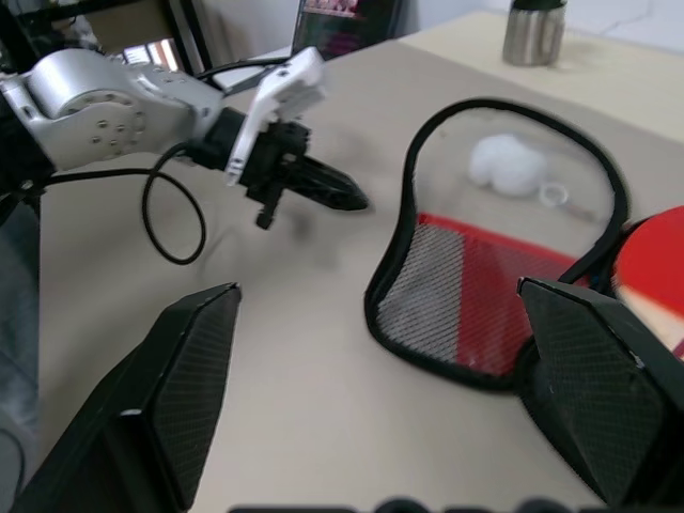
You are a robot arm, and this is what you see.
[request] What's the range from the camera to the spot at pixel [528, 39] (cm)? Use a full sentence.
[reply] The spot at pixel [528, 39] lies at roughly 53.4 cm from the camera.
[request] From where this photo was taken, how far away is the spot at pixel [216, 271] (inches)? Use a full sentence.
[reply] In this image, the depth of the spot at pixel [216, 271] is roughly 13.5 in.
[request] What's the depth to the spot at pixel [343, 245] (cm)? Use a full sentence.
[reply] The depth of the spot at pixel [343, 245] is 34.1 cm.
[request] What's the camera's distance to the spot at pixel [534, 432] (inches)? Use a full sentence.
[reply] Measured from the camera, the spot at pixel [534, 432] is 8.9 in away.
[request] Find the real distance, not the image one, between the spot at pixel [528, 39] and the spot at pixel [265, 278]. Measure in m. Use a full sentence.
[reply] In the real scene, the spot at pixel [528, 39] and the spot at pixel [265, 278] are separated by 0.467 m, point to point.
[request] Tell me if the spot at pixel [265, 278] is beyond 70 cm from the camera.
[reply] nope
